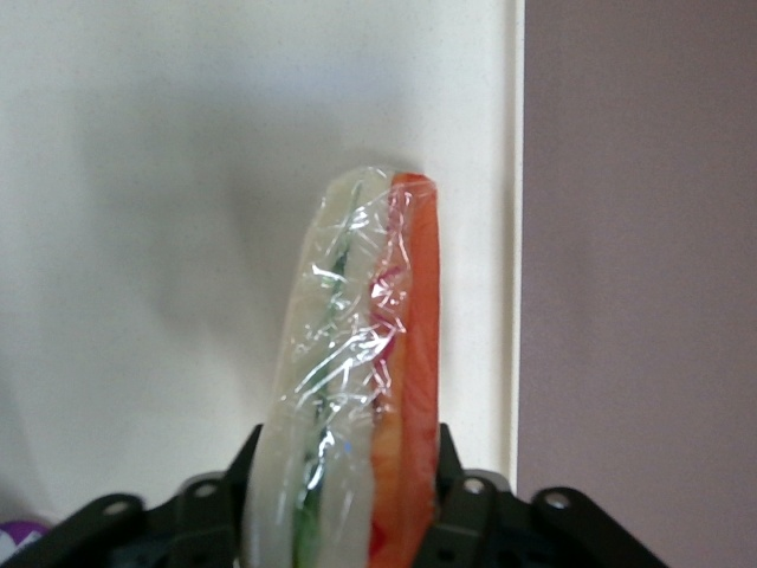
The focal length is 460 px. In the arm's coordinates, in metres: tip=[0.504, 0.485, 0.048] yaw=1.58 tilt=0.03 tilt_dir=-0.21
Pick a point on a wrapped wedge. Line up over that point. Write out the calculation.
Wrapped wedge: at (362, 343)
Going straight down, the gripper lands at: (355, 441)
Error right in the image ≈ 0.005 m
Error up in the image ≈ 0.040 m
Image right, in the arm's axes = (cos(yaw), sin(yaw)) = (cos(1.58), sin(1.58)) = (-0.009, 1.000)
Image up, in the arm's axes = (-sin(yaw), cos(yaw)) = (-1.000, -0.009)
Move = error right · image right + error up · image up = 0.005 · (-0.009, 1.000) + 0.040 · (-1.000, -0.009) = (-0.040, 0.005) m
Target = tip + move = (0.504, 0.485) + (-0.040, 0.005) = (0.464, 0.490) m
Distance to move = √((-0.040)² + 0.005²) = 0.040 m
Lined up before the move (within 0.02 m)? 0.040 ≥ 0.02, so no
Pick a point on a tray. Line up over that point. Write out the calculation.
Tray: at (141, 237)
Going straight down, the gripper lands at: (355, 441)
Error right in the image ≈ -0.094 m
Error up in the image ≈ 0.068 m
Image right, in the arm's axes = (cos(yaw), sin(yaw)) = (cos(1.58), sin(1.58)) = (-0.009, 1.000)
Image up, in the arm's axes = (-sin(yaw), cos(yaw)) = (-1.000, -0.009)
Move = error right · image right + error up · image up = -0.094 · (-0.009, 1.000) + 0.068 · (-1.000, -0.009) = (-0.067, -0.095) m
Target = tip + move = (0.504, 0.485) + (-0.067, -0.095) = (0.437, 0.390) m
Distance to move = √((-0.067)² + (-0.095)²) = 0.116 m
Lined up before the move (within 0.02 m)? 0.116 ≥ 0.02, so no
